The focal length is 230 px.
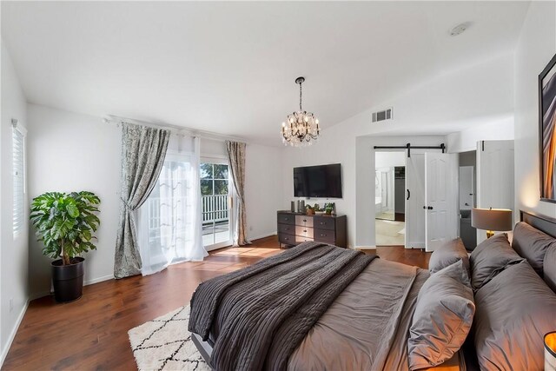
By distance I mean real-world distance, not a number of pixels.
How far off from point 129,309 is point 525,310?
336 centimetres

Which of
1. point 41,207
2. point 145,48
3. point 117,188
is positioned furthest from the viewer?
point 117,188

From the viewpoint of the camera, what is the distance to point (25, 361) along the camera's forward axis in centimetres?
192

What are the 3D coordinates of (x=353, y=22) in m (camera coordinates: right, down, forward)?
(0.73, -1.58, 2.27)

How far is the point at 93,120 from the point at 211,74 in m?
2.03

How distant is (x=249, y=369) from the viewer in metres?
1.23

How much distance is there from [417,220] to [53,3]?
19.5 ft

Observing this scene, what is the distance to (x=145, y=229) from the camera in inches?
151

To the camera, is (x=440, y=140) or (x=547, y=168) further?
(x=440, y=140)

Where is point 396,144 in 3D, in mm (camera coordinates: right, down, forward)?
(2463, -848, 4879)

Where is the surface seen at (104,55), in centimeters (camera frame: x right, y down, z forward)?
(-165, -124, 223)

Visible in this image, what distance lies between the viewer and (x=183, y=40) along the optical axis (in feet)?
7.20

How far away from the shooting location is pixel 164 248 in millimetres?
4129

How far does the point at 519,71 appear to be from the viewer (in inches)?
107

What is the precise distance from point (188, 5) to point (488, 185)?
4.25m

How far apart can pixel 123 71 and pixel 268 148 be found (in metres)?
3.94

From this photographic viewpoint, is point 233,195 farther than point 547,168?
Yes

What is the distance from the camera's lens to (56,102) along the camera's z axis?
299 centimetres

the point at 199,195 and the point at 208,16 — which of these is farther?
the point at 199,195

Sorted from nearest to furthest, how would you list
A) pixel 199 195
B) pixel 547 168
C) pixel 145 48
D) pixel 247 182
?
pixel 547 168
pixel 145 48
pixel 199 195
pixel 247 182

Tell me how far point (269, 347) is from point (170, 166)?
3690mm

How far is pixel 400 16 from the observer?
2268mm

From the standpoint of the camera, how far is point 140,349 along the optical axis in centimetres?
200
